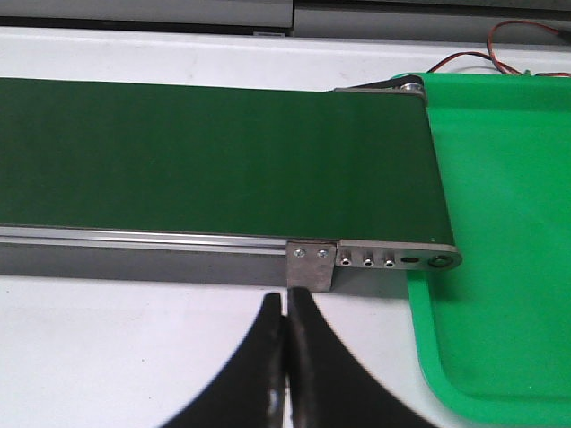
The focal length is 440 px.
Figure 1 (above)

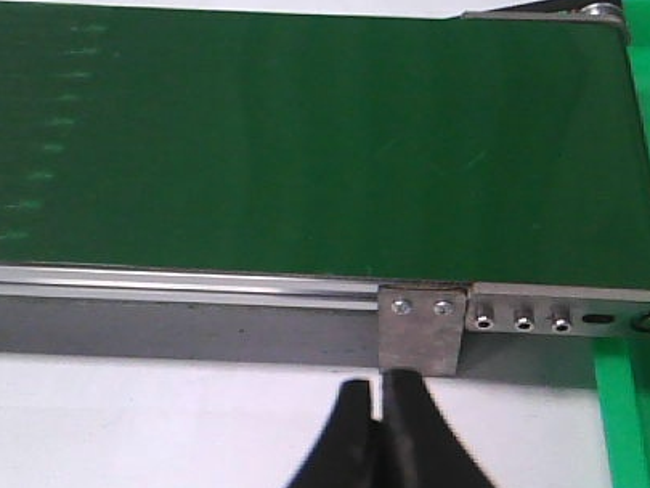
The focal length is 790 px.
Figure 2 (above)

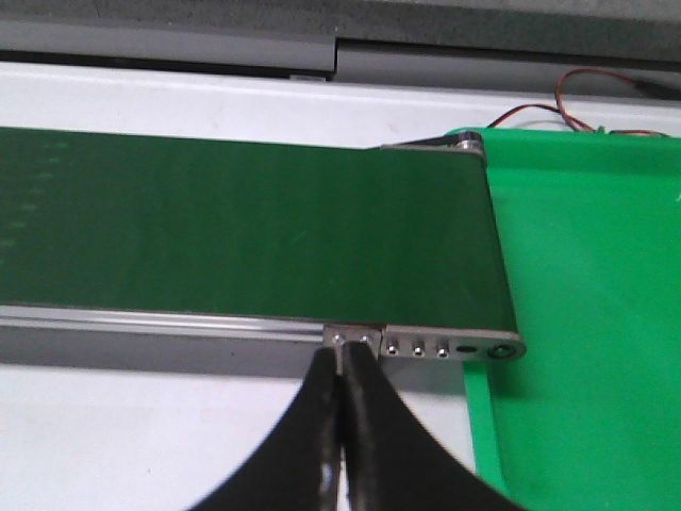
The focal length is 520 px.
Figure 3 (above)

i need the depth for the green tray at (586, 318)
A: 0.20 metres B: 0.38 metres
B
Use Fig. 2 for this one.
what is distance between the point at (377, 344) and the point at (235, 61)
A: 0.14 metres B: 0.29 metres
A
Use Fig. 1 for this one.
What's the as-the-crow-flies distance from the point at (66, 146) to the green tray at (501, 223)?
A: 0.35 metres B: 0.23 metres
A
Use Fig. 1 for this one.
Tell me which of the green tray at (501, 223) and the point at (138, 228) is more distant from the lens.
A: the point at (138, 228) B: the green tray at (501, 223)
B
